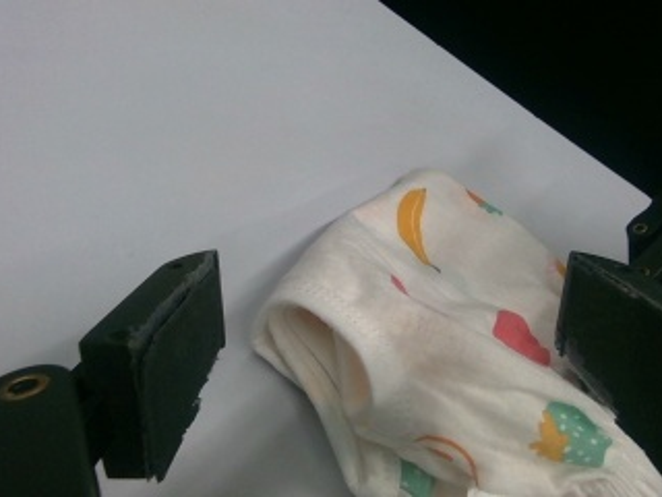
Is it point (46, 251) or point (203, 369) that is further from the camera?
point (46, 251)

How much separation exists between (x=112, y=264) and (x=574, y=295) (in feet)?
0.445

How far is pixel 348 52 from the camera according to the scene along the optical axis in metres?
0.343

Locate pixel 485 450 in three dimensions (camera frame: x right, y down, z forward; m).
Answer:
(0.042, 0.055, 0.120)

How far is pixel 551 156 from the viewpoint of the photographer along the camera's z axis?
0.357m

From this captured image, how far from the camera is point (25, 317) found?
0.128 metres

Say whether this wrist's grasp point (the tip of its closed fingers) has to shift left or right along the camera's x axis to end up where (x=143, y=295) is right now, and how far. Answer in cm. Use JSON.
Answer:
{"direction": "left", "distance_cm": 4.6}

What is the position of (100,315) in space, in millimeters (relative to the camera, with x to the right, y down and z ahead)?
(-69, 20, 137)

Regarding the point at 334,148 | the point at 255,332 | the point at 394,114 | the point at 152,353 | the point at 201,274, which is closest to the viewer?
the point at 152,353

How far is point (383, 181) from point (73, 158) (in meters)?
0.144

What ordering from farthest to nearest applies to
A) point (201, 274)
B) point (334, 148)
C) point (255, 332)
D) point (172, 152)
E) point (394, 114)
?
point (394, 114)
point (334, 148)
point (172, 152)
point (255, 332)
point (201, 274)

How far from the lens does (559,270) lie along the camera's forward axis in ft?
0.729

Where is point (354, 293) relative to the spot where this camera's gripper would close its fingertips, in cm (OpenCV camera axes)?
(-0.8, 0.6, 2.0)

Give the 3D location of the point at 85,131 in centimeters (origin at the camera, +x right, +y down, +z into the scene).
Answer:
(-10.0, -4.8, 18.7)

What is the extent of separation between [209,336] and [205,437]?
0.160ft

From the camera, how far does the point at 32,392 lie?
2.41 inches

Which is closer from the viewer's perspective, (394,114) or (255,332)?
(255,332)

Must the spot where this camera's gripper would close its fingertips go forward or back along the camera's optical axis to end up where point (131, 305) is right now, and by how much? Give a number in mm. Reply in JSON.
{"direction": "back", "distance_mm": 40}

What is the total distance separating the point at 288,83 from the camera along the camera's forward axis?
27.6 centimetres

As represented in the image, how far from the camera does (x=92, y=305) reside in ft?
0.451

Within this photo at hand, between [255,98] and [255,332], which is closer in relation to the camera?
[255,332]

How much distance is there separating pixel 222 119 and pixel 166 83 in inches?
1.35

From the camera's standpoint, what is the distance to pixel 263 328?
0.142 meters

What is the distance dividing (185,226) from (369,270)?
0.075 m

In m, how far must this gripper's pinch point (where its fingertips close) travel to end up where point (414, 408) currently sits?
0.035

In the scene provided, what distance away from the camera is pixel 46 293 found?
135 mm

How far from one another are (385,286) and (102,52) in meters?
0.193
